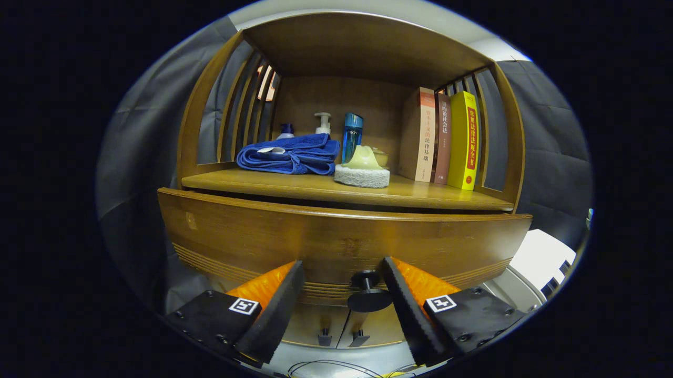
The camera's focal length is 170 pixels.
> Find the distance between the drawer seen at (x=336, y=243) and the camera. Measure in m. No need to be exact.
0.14
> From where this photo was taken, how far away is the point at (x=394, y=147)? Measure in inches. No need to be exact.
20
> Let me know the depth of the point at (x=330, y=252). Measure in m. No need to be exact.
0.14
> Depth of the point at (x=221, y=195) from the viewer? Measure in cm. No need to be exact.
18
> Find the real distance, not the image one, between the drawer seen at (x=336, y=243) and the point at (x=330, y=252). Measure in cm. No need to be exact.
1
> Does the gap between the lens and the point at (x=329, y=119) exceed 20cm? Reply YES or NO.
YES.
